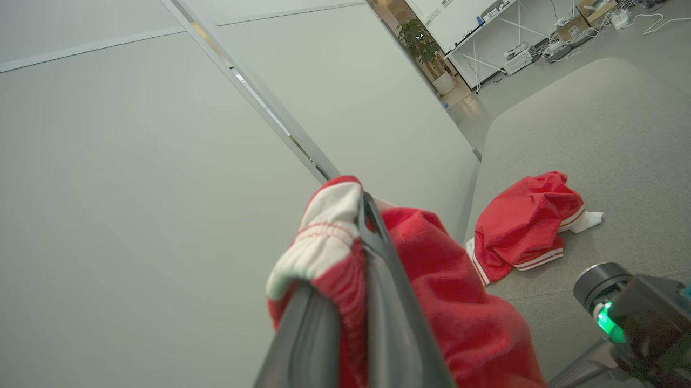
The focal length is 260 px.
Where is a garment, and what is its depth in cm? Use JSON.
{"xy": [536, 210], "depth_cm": 43.3}
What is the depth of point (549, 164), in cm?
63.9
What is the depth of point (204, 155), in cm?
58.7
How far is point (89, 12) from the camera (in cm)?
57.3
